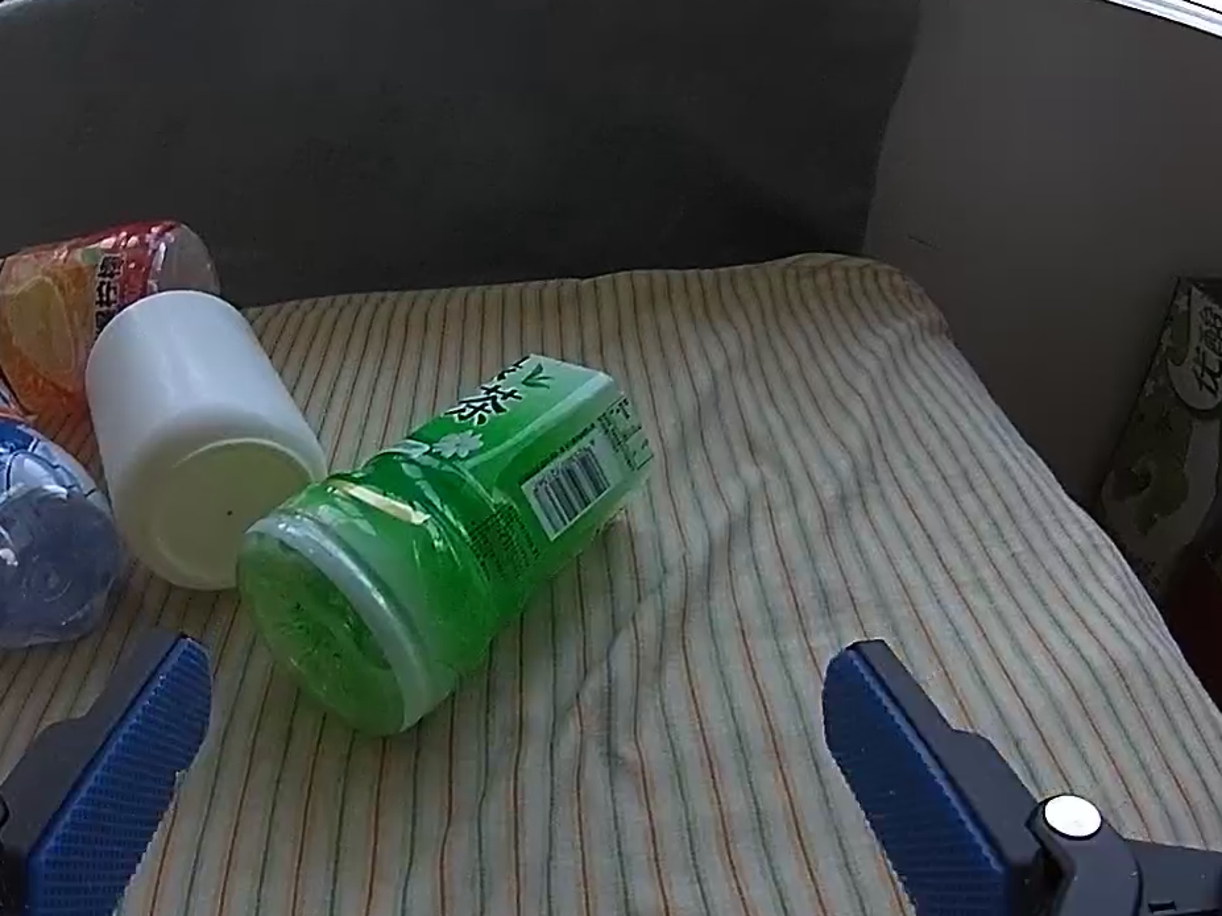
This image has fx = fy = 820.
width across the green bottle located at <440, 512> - 0.06 meters
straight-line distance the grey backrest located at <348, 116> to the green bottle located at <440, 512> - 0.30 meters
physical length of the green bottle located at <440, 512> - 0.13 meters
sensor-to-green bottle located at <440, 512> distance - 0.20 meters
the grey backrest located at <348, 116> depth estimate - 0.42 meters
